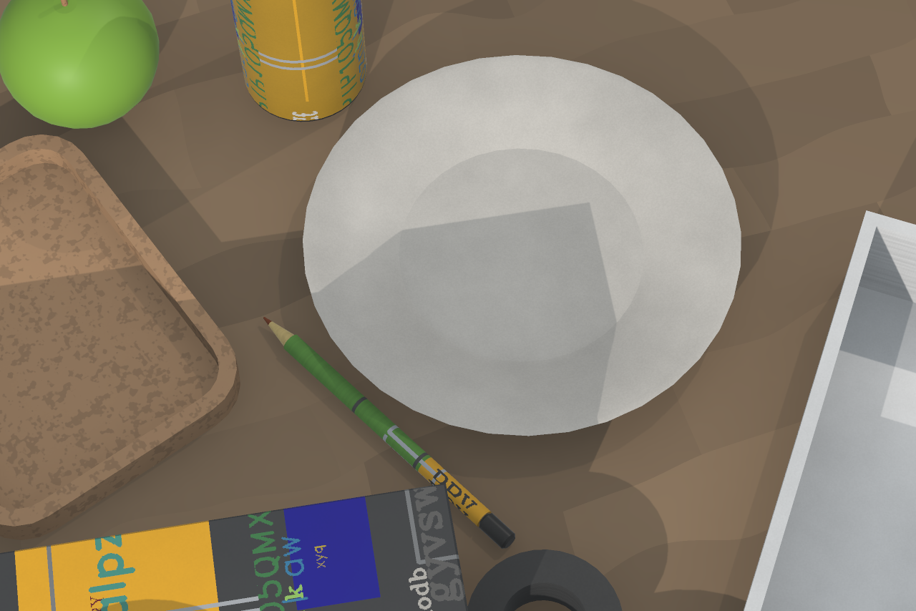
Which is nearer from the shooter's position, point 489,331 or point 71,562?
point 71,562

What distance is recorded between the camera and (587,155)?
2.902 feet

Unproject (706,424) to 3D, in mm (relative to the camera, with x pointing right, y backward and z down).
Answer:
(98, -832, 47)

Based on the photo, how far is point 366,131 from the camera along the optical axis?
2.884ft

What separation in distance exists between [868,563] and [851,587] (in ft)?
0.039

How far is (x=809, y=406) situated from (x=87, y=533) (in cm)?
28.0

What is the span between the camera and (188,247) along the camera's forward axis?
872 mm

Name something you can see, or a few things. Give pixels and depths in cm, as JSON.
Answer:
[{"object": "plate", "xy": [522, 245], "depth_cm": 86.6}]

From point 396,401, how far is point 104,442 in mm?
116

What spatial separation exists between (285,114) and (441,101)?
0.218 ft

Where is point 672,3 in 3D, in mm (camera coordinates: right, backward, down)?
(94, -928, -133)

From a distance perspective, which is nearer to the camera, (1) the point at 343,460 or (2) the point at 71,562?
(2) the point at 71,562

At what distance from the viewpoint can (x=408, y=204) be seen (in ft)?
2.871

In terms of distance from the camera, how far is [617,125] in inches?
34.79

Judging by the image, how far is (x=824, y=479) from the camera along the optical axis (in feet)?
2.680

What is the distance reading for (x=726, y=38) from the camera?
0.919m

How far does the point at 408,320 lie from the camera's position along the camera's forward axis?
84.7cm
